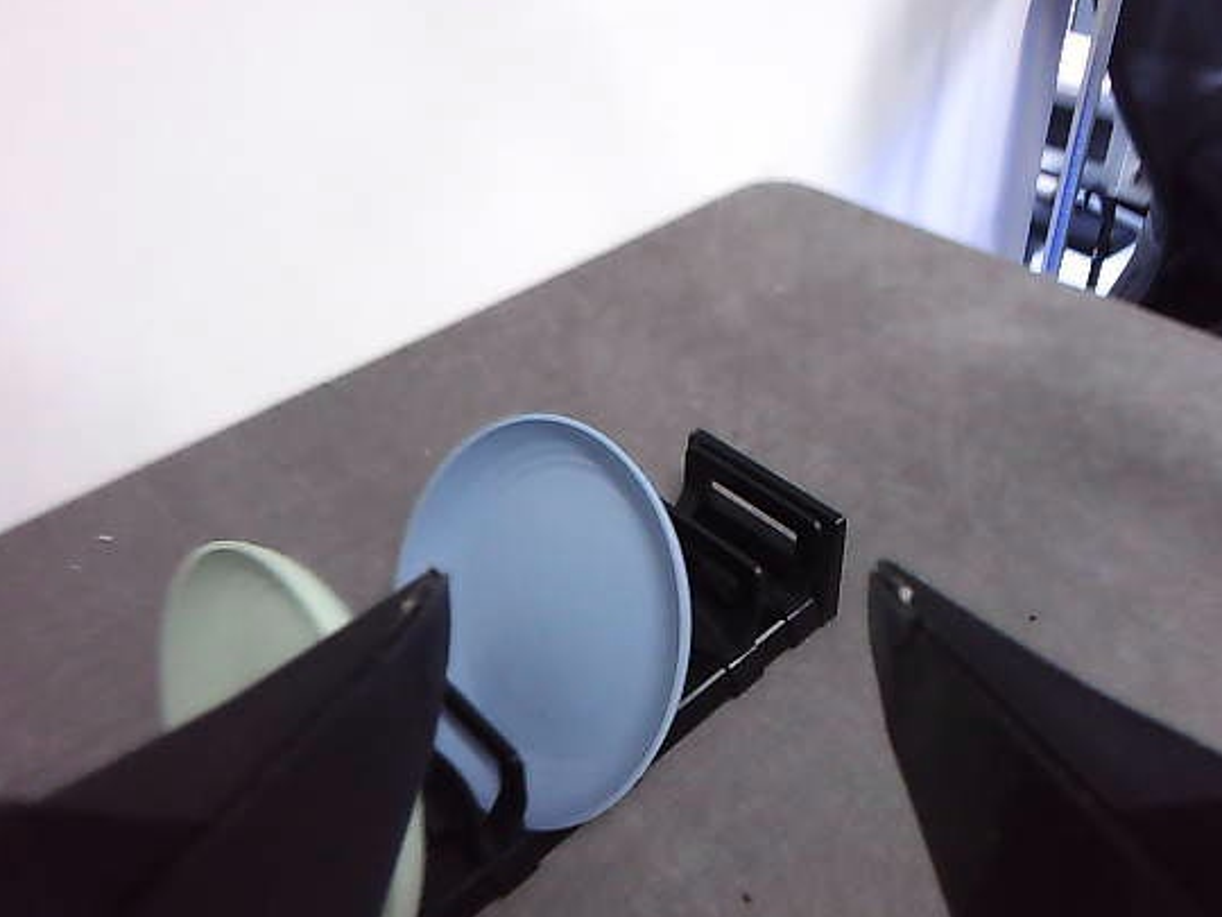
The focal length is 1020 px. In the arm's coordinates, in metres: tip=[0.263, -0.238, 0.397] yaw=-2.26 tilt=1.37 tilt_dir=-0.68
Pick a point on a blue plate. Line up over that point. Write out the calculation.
Blue plate: at (544, 526)
Going straight down, the gripper lands: below the picture
Error right in the picture ≈ -0.066 m
Error up in the picture ≈ 0.308 m
Picture right, in the arm's axes = (cos(yaw), sin(yaw)) = (cos(-2.26), sin(-2.26)) = (-0.636, -0.772)
Picture up, in the arm's axes = (-sin(yaw), cos(yaw)) = (0.772, -0.636)
Move = error right × picture right + error up × picture up = -0.066 × (-0.636, -0.772) + 0.308 × (0.772, -0.636) = (0.280, -0.145) m
New position = tip + move = (0.263, -0.238) + (0.280, -0.145) = (0.543, -0.383) m
Distance to move = √(0.280² + (-0.145)²) = 0.315 m
Lined up to begin with (within 0.02 m)? 0.315 ≥ 0.02, so no
